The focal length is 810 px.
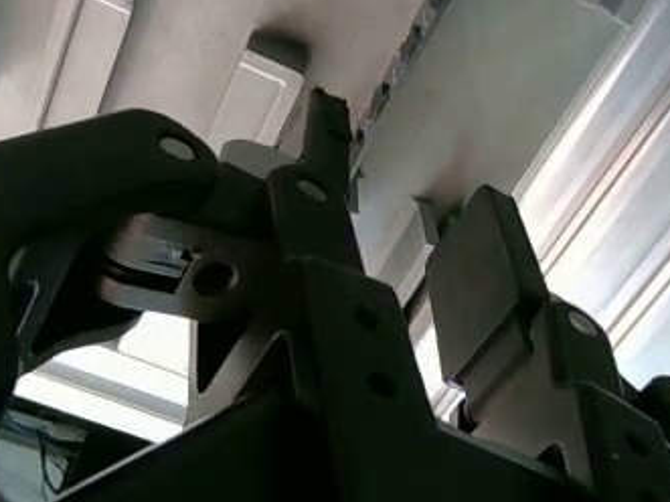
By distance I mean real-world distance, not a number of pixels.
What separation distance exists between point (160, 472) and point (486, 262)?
8.3 centimetres

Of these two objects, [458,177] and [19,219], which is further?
[458,177]

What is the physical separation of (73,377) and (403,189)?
5.58 inches

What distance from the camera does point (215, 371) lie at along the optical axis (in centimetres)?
11.2

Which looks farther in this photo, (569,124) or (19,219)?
(569,124)

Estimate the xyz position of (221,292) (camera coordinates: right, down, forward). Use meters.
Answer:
(-0.016, 0.006, 0.113)

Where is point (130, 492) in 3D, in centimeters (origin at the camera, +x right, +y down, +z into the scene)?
(-1.7, 2.1, 6.9)

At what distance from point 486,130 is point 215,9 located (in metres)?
0.084

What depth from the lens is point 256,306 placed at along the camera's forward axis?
0.364ft

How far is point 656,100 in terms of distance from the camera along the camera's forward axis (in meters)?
0.231

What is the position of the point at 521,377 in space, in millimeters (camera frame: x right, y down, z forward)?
(28, 19, 119)

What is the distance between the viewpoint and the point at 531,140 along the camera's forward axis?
23.4cm

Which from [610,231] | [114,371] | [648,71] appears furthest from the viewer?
[114,371]

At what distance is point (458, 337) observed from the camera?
14.1 centimetres

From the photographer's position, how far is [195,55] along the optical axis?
22.0 centimetres

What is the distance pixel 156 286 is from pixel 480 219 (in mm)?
65

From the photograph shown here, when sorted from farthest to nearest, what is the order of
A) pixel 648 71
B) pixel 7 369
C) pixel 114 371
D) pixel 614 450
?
pixel 114 371 → pixel 648 71 → pixel 614 450 → pixel 7 369

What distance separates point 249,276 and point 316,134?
3.7 cm

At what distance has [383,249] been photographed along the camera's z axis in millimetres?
252

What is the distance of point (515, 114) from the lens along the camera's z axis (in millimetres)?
230

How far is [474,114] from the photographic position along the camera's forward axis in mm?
230

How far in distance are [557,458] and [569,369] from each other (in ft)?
0.047

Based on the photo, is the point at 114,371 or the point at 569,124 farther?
the point at 114,371
